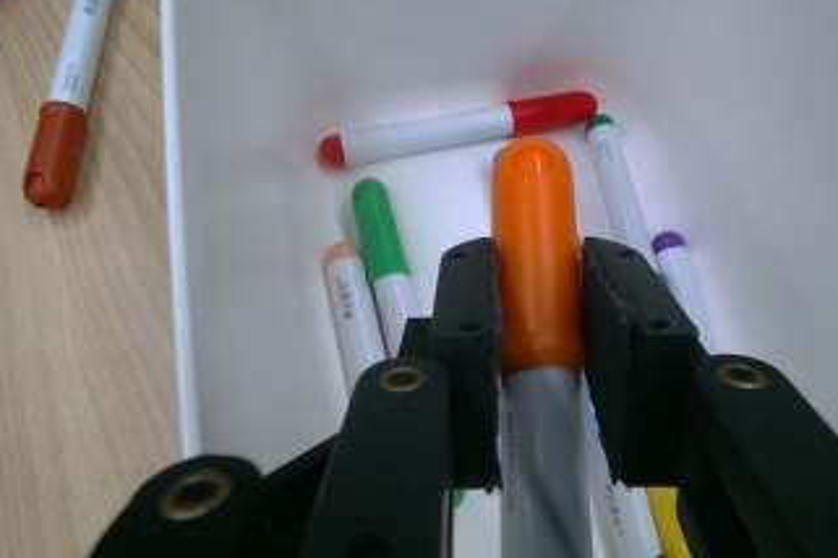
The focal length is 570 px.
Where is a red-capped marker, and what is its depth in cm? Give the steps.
Position in the image: (520, 118)
Edges: (318, 153), (596, 103)
Size in pixels = sqrt((596 - 318)^2 + (153 - 103)^2) = 282 px
Actual size ≈ 13.5 cm
Distance from the camera = focal length * actual size / size in pixels = 570 * 13.5 / 282 = 27.3 cm
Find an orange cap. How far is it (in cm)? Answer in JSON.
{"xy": [61, 121], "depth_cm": 23.9}
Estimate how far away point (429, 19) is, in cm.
23.0
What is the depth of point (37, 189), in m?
0.228
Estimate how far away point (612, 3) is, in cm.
23.9
